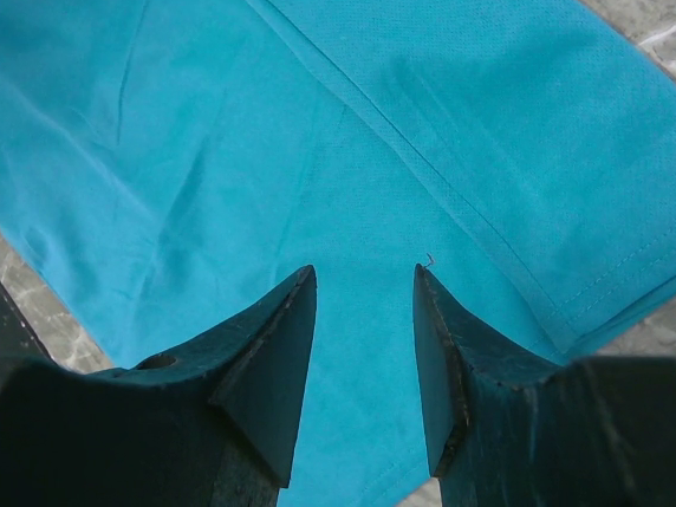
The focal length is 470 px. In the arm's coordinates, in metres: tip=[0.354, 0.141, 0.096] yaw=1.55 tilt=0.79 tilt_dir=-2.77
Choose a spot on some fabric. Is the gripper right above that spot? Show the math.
Fabric: pixel (226, 114)
Where the gripper would land: (432, 234)
Offset right in the picture: about -0.117 m
Offset up in the picture: about 0.060 m
Picture right, in the arm's axes = (cos(yaw), sin(yaw)) = (cos(1.55), sin(1.55)) = (0.021, 1.000)
Picture up, in the arm's axes = (-sin(yaw), cos(yaw)) = (-1.000, 0.021)
Move = offset right * picture right + offset up * picture up = -0.117 * (0.021, 1.000) + 0.060 * (-1.000, 0.021) = (-0.062, -0.116) m
Goal = tip + move = (0.354, 0.141) + (-0.062, -0.116) = (0.292, 0.025) m
Distance to move = sqrt((-0.062)^2 + (-0.116)^2) = 0.132 m
Lined up (within 0.02 m)? 0.132 >= 0.02, so no
